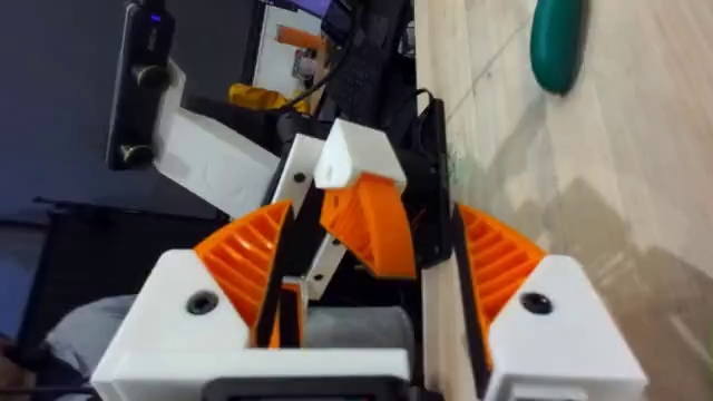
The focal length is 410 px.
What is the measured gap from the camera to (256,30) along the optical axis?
184.5 centimetres

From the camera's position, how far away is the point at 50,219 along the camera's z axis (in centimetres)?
133.2

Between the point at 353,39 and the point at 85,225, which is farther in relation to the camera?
the point at 85,225

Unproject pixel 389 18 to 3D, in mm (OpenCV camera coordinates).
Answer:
(48, -301, 696)

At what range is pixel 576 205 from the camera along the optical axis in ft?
0.917

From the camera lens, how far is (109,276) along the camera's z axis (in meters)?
1.355

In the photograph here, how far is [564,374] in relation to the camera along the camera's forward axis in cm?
8.4

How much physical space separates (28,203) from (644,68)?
1927 mm

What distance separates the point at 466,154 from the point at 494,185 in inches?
2.44

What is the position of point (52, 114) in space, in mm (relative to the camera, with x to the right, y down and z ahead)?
(-1206, -316, 1592)

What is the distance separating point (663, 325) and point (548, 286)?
6.32 inches

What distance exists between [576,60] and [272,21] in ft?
5.852

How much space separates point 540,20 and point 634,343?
0.724 feet

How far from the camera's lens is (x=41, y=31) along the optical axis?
1611mm

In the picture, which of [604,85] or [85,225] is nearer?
[604,85]

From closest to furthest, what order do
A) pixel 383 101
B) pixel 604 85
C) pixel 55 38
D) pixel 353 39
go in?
pixel 604 85 → pixel 383 101 → pixel 353 39 → pixel 55 38

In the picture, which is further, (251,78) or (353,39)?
(251,78)

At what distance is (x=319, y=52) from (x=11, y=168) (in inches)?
49.12

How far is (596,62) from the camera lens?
279mm

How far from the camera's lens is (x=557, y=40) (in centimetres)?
28.8

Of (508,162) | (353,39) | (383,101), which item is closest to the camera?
(508,162)

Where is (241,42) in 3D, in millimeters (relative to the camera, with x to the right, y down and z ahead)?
(-535, -677, 1816)

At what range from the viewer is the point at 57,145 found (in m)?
1.585
